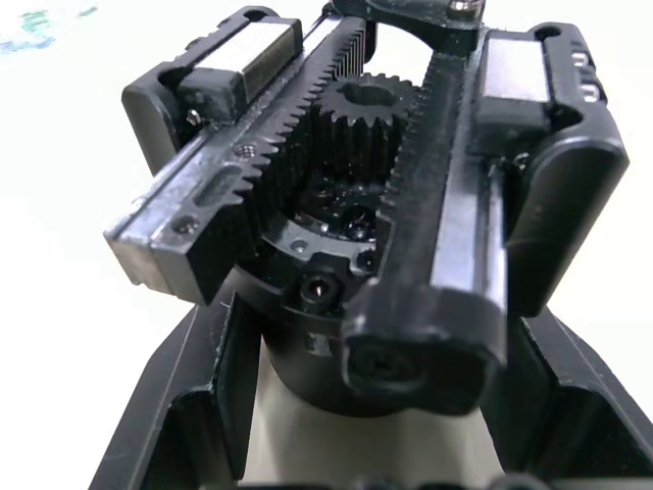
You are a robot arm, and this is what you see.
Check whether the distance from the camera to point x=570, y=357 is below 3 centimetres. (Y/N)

N

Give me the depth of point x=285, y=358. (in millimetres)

About 81 millimetres from the camera.

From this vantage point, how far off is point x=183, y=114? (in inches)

Approximately 2.4 inches.

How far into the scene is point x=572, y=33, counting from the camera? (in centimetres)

Estimated at 6.5 centimetres.

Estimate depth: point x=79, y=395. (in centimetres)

Roughly 9.3 centimetres.

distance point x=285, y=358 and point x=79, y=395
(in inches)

Somewhere around 2.1 inches.

